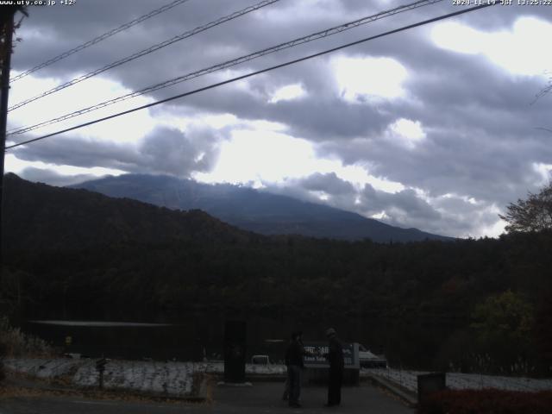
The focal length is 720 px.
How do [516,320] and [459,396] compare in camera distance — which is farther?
[516,320]

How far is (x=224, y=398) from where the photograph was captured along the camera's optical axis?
50.4 ft

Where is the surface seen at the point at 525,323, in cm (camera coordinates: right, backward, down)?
(1504, -4322, 699)

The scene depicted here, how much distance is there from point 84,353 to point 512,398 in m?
30.7

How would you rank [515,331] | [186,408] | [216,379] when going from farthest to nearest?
[515,331] → [216,379] → [186,408]

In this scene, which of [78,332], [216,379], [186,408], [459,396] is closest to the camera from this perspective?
[459,396]

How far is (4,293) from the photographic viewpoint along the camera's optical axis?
2453 centimetres

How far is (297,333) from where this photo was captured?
49.4ft

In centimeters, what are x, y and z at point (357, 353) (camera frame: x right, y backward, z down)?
(200, -1758, 358)

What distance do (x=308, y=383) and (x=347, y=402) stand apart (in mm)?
2418

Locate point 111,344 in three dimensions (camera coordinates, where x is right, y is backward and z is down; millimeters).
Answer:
(-10533, -46000, 8819)

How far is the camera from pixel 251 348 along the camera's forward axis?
156ft

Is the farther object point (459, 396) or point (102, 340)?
point (102, 340)

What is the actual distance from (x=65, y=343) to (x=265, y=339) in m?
18.5

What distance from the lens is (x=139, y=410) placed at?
13.0 metres

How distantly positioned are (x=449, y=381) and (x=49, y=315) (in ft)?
216

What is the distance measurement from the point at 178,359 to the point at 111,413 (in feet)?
75.3

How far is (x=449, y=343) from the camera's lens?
53750mm

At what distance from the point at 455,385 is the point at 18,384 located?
10549 mm

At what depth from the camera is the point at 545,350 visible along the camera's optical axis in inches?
957

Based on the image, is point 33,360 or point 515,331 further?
point 515,331

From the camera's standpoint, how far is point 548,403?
957cm

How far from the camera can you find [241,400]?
50.0ft
